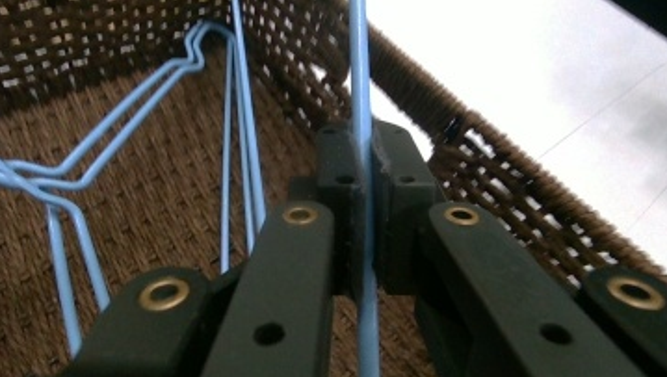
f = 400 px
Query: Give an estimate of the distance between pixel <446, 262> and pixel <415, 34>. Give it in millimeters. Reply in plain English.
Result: The estimated distance from pixel <415, 34> to pixel <446, 262> is 406 mm.
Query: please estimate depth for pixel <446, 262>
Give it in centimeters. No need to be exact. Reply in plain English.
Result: The depth of pixel <446, 262> is 7 cm.
